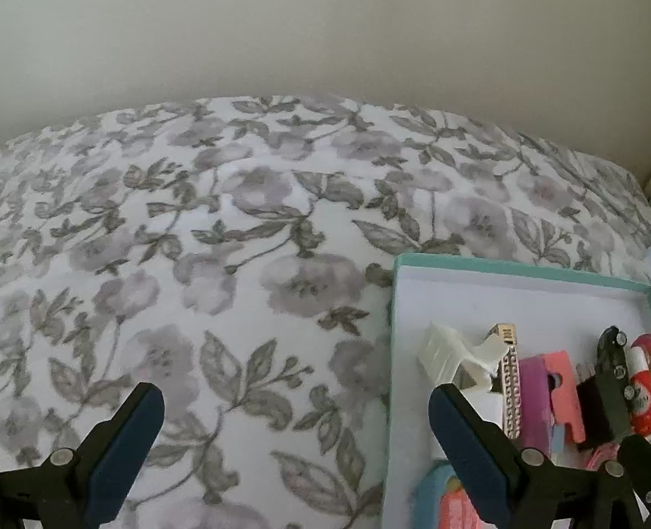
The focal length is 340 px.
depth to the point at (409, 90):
42.5 centimetres
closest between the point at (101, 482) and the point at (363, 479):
The point at (101, 482)
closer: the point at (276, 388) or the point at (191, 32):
The point at (276, 388)
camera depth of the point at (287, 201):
30.3 centimetres
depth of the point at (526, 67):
35.5 centimetres
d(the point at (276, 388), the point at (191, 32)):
48.7 centimetres
